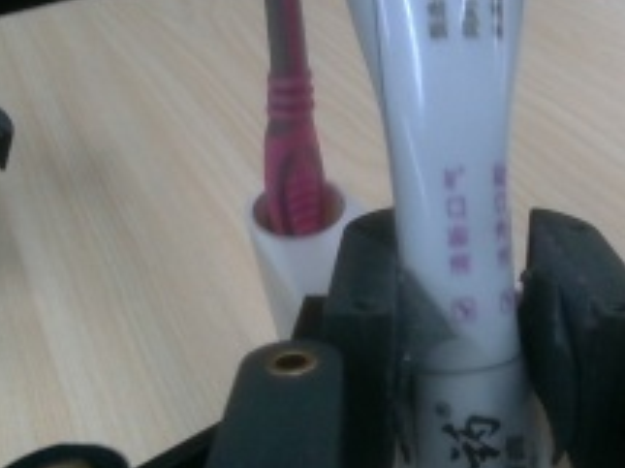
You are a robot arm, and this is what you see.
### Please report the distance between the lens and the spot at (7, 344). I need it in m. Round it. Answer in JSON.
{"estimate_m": 0.25}

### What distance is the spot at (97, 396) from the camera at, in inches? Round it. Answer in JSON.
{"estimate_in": 9}

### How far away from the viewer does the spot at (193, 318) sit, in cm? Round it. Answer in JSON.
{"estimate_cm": 25}

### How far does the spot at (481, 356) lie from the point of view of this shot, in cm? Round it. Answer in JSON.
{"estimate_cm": 9}

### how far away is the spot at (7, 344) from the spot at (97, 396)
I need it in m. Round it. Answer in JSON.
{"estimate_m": 0.05}

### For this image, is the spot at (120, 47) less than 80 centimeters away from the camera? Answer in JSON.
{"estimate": true}

